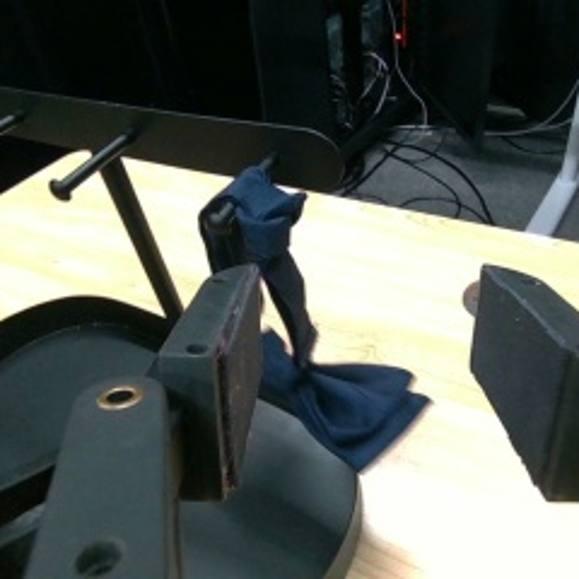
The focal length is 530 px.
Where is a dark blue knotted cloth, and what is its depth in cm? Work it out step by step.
Location: (353, 401)
Edges: (221, 193), (377, 454)
Size in the image = sqrt((377 - 221)^2 + (454 - 193)^2) = 304 px
Actual size: about 11.1 cm
Depth = focal length * actual size / size in the image = 530 * 11.1 / 304 = 19.4 cm
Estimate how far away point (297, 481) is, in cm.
28.3
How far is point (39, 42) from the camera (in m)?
1.211
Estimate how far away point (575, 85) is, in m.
1.662
